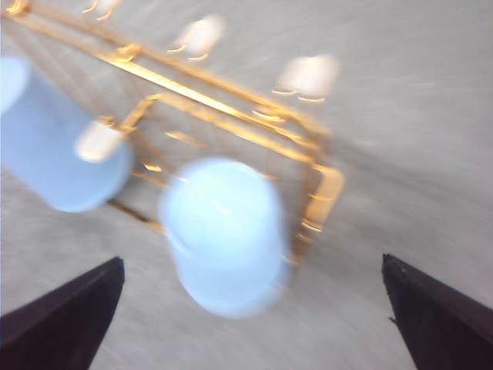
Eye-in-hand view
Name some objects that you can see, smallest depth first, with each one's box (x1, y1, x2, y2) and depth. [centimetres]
- light blue cup: [159, 157, 290, 318], 16.5 cm
- light blue cup: [1, 57, 133, 212], 23.9 cm

